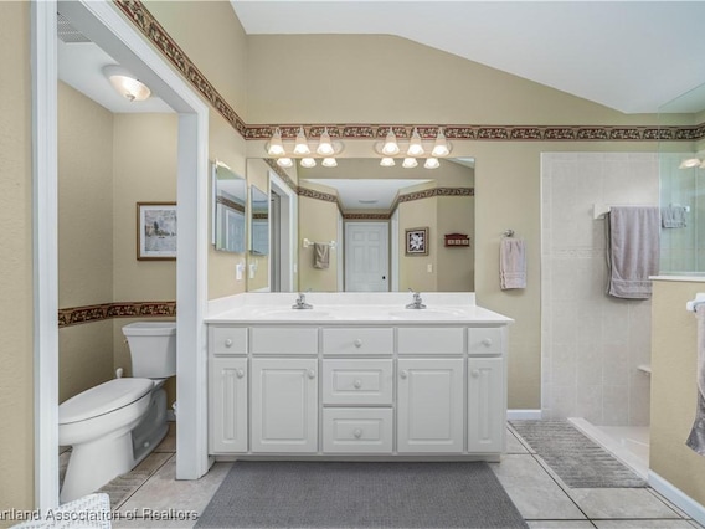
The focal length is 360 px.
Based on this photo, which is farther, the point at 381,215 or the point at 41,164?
the point at 381,215

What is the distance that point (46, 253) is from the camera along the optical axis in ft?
3.47

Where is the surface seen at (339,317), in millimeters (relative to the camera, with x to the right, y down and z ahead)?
(-74, 317, 2160)

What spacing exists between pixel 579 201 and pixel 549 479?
6.30 ft

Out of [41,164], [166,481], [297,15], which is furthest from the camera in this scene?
[297,15]

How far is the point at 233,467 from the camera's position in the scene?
6.77 feet

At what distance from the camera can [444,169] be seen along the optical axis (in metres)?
2.67

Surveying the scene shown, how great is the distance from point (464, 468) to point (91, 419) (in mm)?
1965

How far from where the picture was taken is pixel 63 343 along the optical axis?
7.78 feet

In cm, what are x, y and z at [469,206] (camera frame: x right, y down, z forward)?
(89, -44, 266)

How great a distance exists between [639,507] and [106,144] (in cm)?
387

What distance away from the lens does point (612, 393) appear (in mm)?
2619

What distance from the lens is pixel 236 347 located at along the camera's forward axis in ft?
6.71

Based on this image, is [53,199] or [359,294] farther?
[359,294]

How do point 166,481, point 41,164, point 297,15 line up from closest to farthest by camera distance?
point 41,164 < point 166,481 < point 297,15

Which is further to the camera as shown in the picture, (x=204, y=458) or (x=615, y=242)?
(x=615, y=242)

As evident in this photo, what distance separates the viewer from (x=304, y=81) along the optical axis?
267cm

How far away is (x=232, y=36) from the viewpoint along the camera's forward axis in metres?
2.41

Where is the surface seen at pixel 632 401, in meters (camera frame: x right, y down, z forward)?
(2.12, 1.04, 2.62)

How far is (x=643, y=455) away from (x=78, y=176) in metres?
4.11

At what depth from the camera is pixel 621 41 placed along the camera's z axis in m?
2.18

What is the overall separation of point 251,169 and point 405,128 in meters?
1.19

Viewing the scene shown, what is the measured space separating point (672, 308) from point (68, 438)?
118 inches
